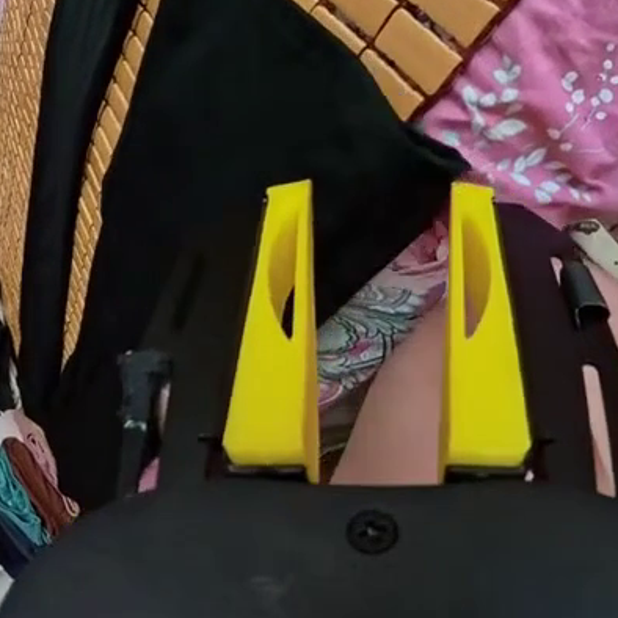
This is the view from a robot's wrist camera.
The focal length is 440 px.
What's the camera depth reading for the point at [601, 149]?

0.132 metres

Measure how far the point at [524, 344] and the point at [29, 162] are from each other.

0.655 metres

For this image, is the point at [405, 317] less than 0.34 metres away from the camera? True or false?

true

